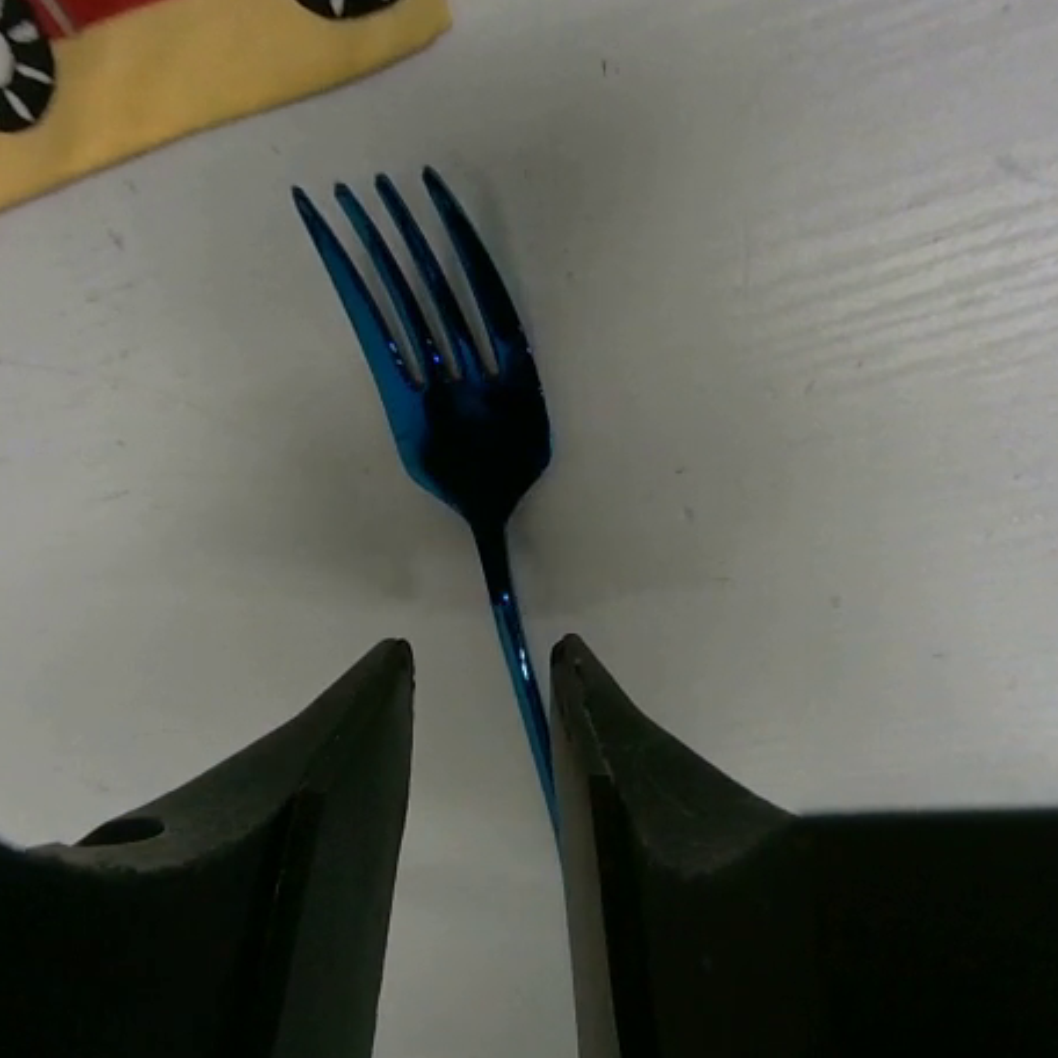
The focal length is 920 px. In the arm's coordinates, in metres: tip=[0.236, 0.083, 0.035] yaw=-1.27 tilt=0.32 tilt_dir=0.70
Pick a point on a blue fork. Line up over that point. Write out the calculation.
Blue fork: pixel (469, 421)
Going straight down, the gripper lands at: (492, 607)
Error right in the image: about -0.002 m
Error up in the image: about 0.037 m
Image right, in the arm's axes = (cos(yaw), sin(yaw)) = (cos(-1.27), sin(-1.27)) = (0.296, -0.955)
Image up, in the arm's axes = (-sin(yaw), cos(yaw)) = (0.955, 0.296)
Move = error right * image right + error up * image up = -0.002 * (0.296, -0.955) + 0.037 * (0.955, 0.296) = (0.035, 0.013) m
Target = tip + move = (0.236, 0.083) + (0.035, 0.013) = (0.271, 0.096) m
Length of the move = sqrt(0.035^2 + 0.013^2) = 0.037 m
Lined up before moving (within 0.02 m)? 0.037 >= 0.02, so no
